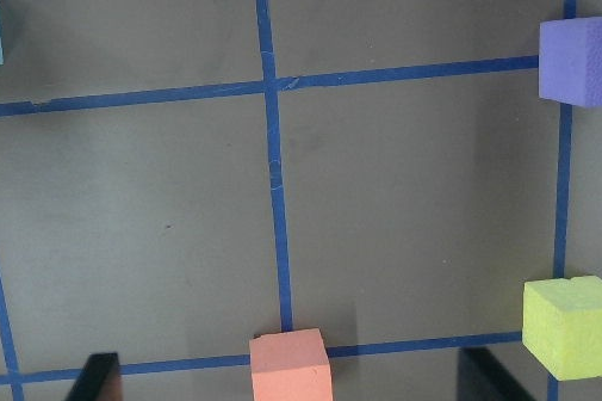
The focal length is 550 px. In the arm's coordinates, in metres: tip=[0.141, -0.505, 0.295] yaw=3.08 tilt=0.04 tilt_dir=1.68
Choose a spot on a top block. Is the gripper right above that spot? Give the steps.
Top block: pixel (582, 49)
Spot straight below the gripper: (257, 178)
Gap right in the picture ≈ 0.223 m
Gap up in the picture ≈ 0.095 m
Picture right, in the arm's axes = (cos(yaw), sin(yaw)) = (cos(3.08), sin(3.08)) = (-0.998, 0.062)
Picture up, in the arm's axes = (-sin(yaw), cos(yaw)) = (-0.062, -0.998)
Move = gap right × picture right + gap up × picture up = 0.223 × (-0.998, 0.062) + 0.095 × (-0.062, -0.998) = (-0.228, -0.081) m
New position = tip + move = (0.141, -0.505) + (-0.228, -0.081) = (-0.087, -0.586) m
Distance to move = √((-0.228)² + (-0.081)²) = 0.242 m
Lined up (within 0.02 m)? 0.242 ≥ 0.02, so no
